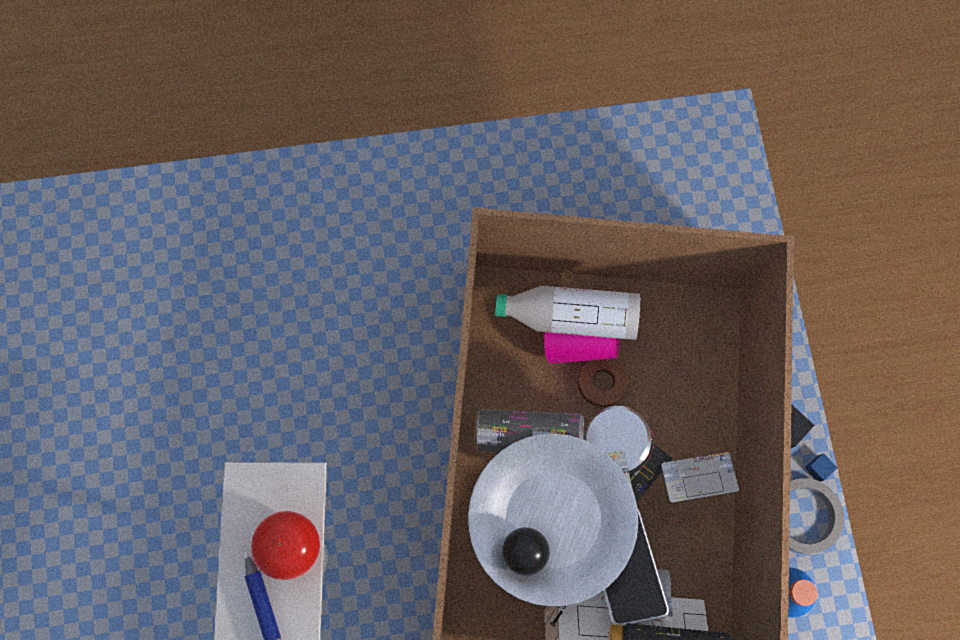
- Tell me the distance from the camera to the card at pixel (x=700, y=477). Answer in metres.
- 1.31 m
- What is the distance between the camera and the point at (x=589, y=566)? Answer in metres.
- 1.25 m
- Would you say the bottle at pixel (x=574, y=311) lies more than 0.9 m from where the camera is?
- yes
- Tell me how far into the scene the cube at pixel (x=821, y=467) sits, measured from the camera. Answer in metres.
- 1.42 m
- Looking at this photo, what's the depth of the point at (x=221, y=339)? Answer in metres.
- 1.48 m
- Relative to the point at (x=147, y=571), how far back does the point at (x=495, y=118) sit? Answer in metres.
- 0.89 m
- For my depth test, please say which of the point at (x=469, y=571) and the point at (x=945, y=128) is the farther object.
- the point at (x=945, y=128)
